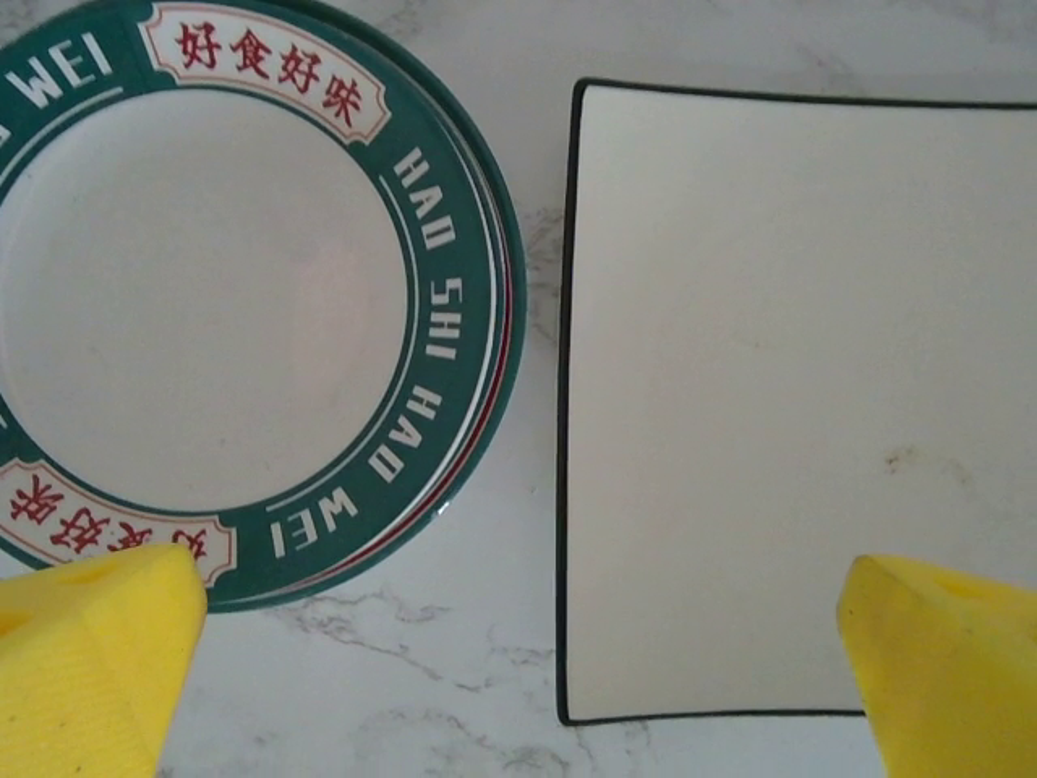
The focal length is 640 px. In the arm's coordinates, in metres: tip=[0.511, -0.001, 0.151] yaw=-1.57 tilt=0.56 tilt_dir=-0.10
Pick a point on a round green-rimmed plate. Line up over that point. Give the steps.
Round green-rimmed plate: at (264, 279)
Where the gripper would land: (501, 482)
Gap right in the image ≈ -0.077 m
Gap up in the image ≈ 0.067 m
Image right, in the arm's axes = (cos(yaw), sin(yaw)) = (cos(-1.57), sin(-1.57)) = (0.001, -1.000)
Image up, in the arm's axes = (-sin(yaw), cos(yaw)) = (1.000, 0.001)
Move = gap right × image right + gap up × image up = -0.077 × (0.001, -1.000) + 0.067 × (1.000, 0.001) = (0.067, 0.077) m
New position = tip + move = (0.511, -0.001) + (0.067, 0.077) = (0.578, 0.076) m
Length of the move = √(0.067² + 0.077²) = 0.102 m
Lined up before the move (within 0.02 m)? 0.102 ≥ 0.02, so no
